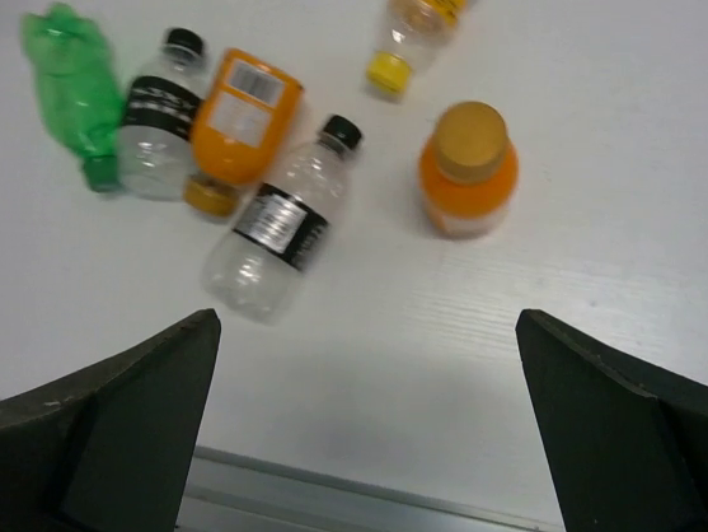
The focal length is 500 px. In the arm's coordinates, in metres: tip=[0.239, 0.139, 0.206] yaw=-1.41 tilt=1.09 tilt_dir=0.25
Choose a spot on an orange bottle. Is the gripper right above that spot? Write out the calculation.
Orange bottle: at (240, 127)
Where the gripper would land: (423, 345)
Offset right in the image: about -0.117 m
Offset up in the image: about 0.149 m
Image right, in the arm's axes = (cos(yaw), sin(yaw)) = (cos(-1.41), sin(-1.41)) = (0.160, -0.987)
Image up, in the arm's axes = (-sin(yaw), cos(yaw)) = (0.987, 0.160)
Move = offset right * image right + offset up * image up = -0.117 * (0.160, -0.987) + 0.149 * (0.987, 0.160) = (0.128, 0.139) m
Target = tip + move = (0.239, 0.139) + (0.128, 0.139) = (0.367, 0.278) m
Length of the move = sqrt(0.128^2 + 0.139^2) = 0.189 m
Lined up (within 0.02 m)? 0.189 >= 0.02, so no
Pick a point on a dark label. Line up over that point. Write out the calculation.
Dark label: at (277, 220)
Where the gripper would land: (423, 345)
Offset right in the image: about -0.090 m
Offset up in the image: about 0.081 m
Image right, in the arm's axes = (cos(yaw), sin(yaw)) = (cos(-1.41), sin(-1.41)) = (0.160, -0.987)
Image up, in the arm's axes = (-sin(yaw), cos(yaw)) = (0.987, 0.160)
Move = offset right * image right + offset up * image up = -0.090 * (0.160, -0.987) + 0.081 * (0.987, 0.160) = (0.066, 0.102) m
Target = tip + move = (0.239, 0.139) + (0.066, 0.102) = (0.305, 0.241) m
Length of the move = sqrt(0.066^2 + 0.102^2) = 0.121 m
Lined up before moving (within 0.02 m)? 0.121 >= 0.02, so no
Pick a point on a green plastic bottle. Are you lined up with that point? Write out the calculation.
Green plastic bottle: at (65, 45)
Where the gripper would land: (423, 345)
Offset right in the image: about -0.282 m
Offset up in the image: about 0.244 m
Image right, in the arm's axes = (cos(yaw), sin(yaw)) = (cos(-1.41), sin(-1.41)) = (0.160, -0.987)
Image up, in the arm's axes = (-sin(yaw), cos(yaw)) = (0.987, 0.160)
Move = offset right * image right + offset up * image up = -0.282 * (0.160, -0.987) + 0.244 * (0.987, 0.160) = (0.196, 0.317) m
Target = tip + move = (0.239, 0.139) + (0.196, 0.317) = (0.435, 0.456) m
Length of the move = sqrt(0.196^2 + 0.317^2) = 0.373 m
Lined up (within 0.02 m)? 0.373 >= 0.02, so no
